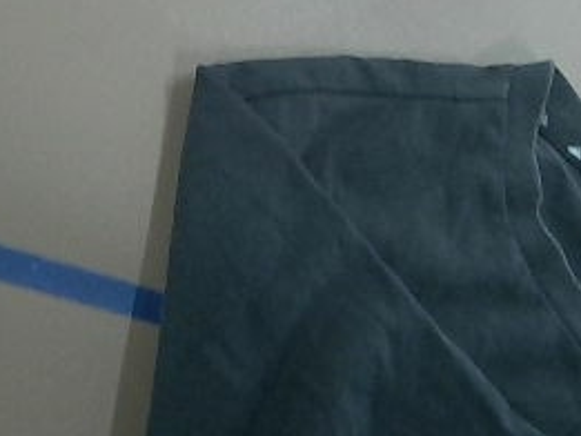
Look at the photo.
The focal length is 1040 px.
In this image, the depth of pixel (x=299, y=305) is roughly 0.34 m.
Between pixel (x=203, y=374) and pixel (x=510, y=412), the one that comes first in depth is pixel (x=203, y=374).
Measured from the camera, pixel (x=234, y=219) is 0.33 m away.
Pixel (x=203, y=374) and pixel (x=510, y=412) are 0.13 m apart.
